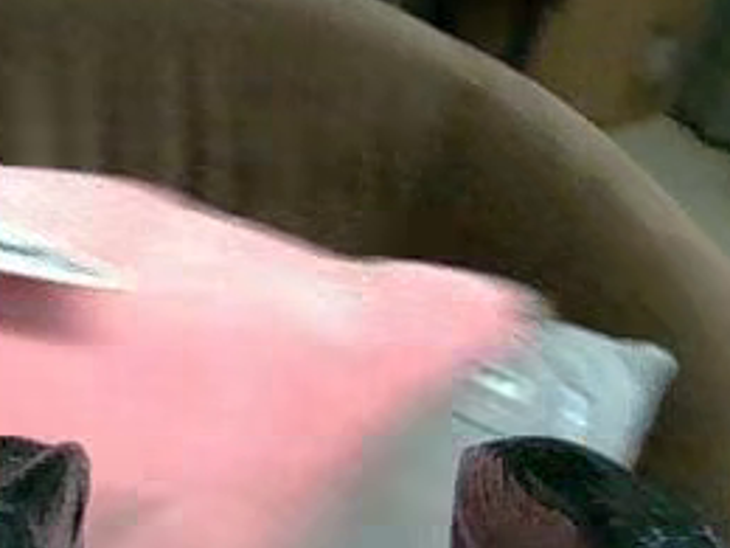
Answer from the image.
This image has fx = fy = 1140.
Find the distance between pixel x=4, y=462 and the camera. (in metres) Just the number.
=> 0.086
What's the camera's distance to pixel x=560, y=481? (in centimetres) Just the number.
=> 8.7
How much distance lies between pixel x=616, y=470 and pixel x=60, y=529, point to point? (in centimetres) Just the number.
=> 4.2
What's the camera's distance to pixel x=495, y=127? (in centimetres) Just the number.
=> 74.1
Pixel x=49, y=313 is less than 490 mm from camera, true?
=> yes
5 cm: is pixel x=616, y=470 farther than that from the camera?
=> yes
